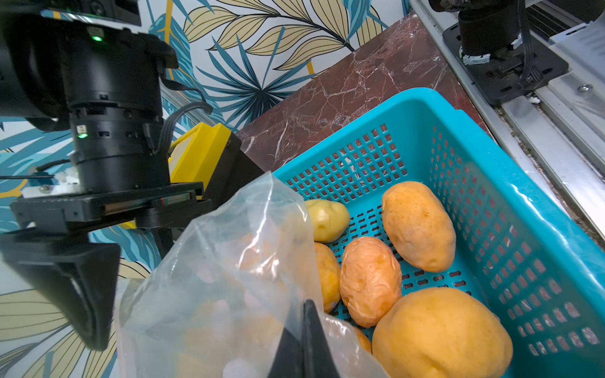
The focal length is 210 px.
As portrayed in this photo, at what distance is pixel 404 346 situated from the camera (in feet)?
0.48

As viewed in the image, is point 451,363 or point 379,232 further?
point 379,232

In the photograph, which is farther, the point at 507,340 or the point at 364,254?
the point at 364,254

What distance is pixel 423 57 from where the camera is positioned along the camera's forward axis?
0.39 m

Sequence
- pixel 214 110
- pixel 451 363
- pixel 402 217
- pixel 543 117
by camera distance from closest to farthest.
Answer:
1. pixel 451 363
2. pixel 402 217
3. pixel 543 117
4. pixel 214 110

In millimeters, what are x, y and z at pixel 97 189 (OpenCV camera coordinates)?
(-137, 1, 142)

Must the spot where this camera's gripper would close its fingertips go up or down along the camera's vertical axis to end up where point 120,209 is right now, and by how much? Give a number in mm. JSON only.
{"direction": "up", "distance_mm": 38}

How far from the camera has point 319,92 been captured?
56.7cm

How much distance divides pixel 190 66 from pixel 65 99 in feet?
2.12

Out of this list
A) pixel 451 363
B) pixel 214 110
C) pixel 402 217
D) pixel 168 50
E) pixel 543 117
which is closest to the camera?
pixel 451 363

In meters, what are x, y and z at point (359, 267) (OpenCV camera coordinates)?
(0.057, 0.073, 0.207)

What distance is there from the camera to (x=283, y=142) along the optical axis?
1.806 feet

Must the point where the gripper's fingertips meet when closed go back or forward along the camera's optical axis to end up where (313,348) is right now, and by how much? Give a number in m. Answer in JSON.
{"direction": "back", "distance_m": 0.028}

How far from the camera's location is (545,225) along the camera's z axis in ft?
0.37

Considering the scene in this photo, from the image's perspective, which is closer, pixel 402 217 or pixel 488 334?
pixel 488 334

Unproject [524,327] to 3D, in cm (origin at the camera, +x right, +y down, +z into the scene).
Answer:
(15.4, 9.0, 14.6)

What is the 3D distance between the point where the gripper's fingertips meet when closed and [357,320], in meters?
0.13

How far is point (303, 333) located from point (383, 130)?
0.746 feet

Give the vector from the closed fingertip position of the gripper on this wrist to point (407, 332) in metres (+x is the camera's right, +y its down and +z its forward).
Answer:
(0.075, 0.045, 0.054)

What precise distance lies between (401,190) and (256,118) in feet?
2.09

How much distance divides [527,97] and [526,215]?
0.737 feet

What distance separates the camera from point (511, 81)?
10.24 inches

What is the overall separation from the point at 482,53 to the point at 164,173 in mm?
393

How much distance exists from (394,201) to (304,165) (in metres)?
0.12

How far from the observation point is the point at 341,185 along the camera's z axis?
0.29 metres

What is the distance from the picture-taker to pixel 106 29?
0.14 metres

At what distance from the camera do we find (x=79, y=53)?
13.3 centimetres
